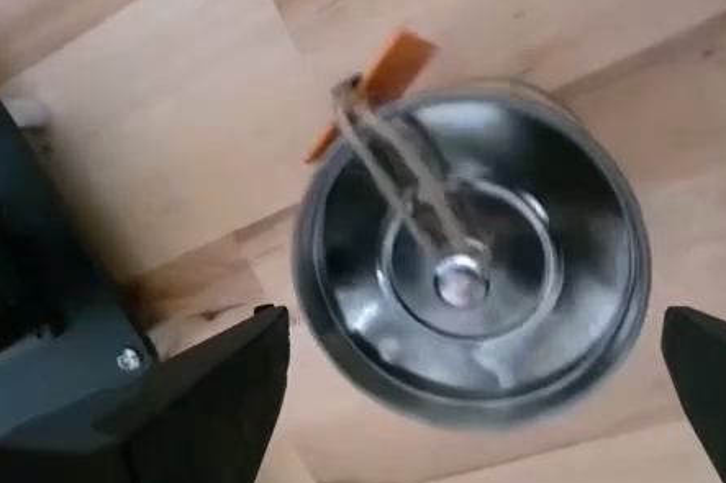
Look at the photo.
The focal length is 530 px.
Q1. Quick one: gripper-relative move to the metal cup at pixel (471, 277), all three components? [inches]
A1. 0.1 inches left, 0.5 inches up and 0.0 inches forward to get there.

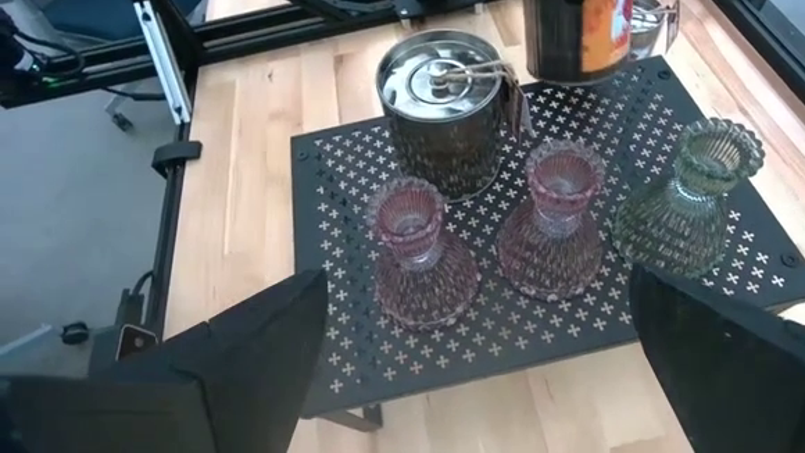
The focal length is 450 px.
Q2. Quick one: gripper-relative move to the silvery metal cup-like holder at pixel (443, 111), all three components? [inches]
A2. 0.4 inches left, 0.6 inches up and 6.4 inches forward to get there.

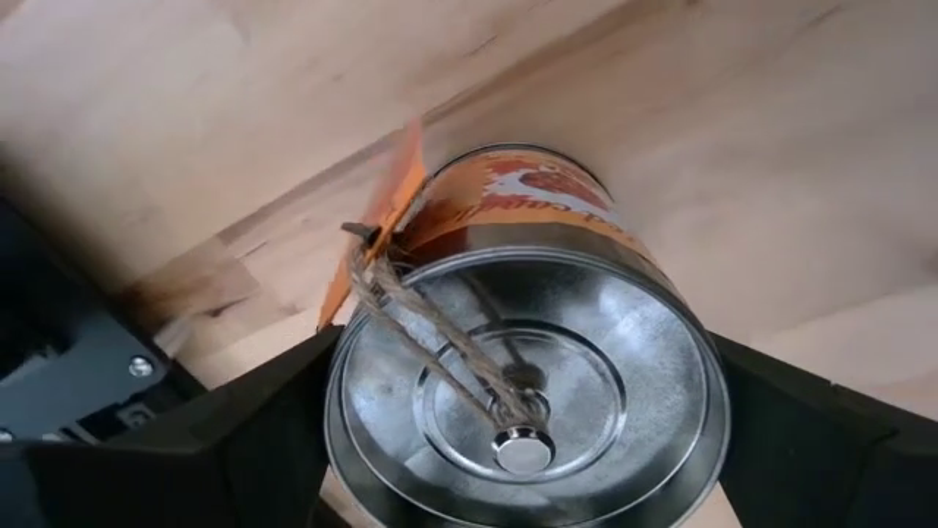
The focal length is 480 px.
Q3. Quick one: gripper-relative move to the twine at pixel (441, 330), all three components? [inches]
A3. 0.6 inches left, 0.7 inches up and 1.0 inches back to get there.

